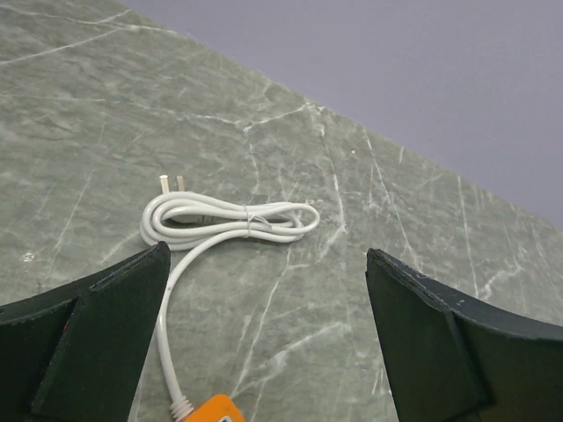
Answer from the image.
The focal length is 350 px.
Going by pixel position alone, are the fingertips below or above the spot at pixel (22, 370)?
above
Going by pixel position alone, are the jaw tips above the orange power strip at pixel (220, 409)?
yes
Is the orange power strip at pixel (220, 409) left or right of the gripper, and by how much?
0.033 m left
